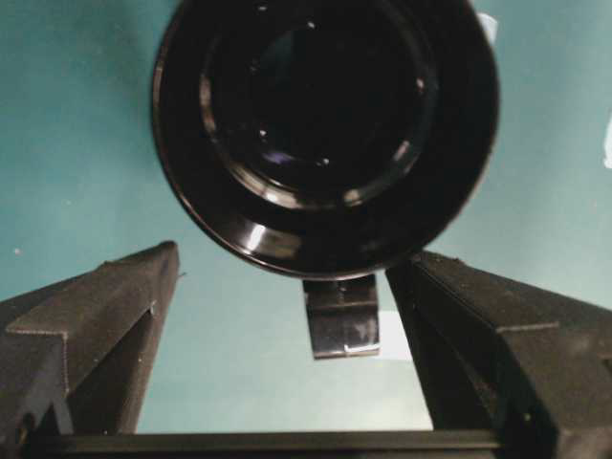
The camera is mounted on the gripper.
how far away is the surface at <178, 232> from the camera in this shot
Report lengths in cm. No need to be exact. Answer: 21cm
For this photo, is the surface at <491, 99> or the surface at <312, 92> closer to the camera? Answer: the surface at <491, 99>
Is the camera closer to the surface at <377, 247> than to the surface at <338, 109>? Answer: yes
